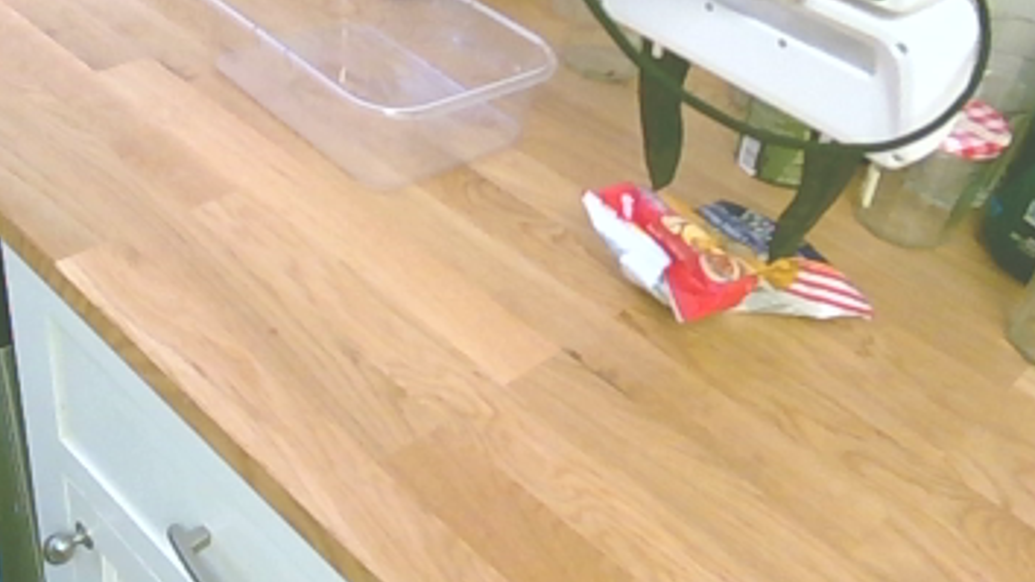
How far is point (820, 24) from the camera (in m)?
0.52
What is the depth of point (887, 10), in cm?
47.4
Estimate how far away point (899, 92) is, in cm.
49.2
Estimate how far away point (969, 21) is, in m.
0.48
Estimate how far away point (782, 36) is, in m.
0.53
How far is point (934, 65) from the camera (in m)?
0.47
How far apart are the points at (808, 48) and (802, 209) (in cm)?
9.0
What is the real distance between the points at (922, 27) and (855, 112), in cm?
5.7
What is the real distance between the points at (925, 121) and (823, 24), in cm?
6.3
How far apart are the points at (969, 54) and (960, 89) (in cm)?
1.6
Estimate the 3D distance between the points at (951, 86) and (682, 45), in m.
0.14
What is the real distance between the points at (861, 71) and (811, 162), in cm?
6.3
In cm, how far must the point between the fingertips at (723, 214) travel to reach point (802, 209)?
6.7
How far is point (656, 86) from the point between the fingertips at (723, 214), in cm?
8.3
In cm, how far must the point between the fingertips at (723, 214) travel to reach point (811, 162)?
8.6
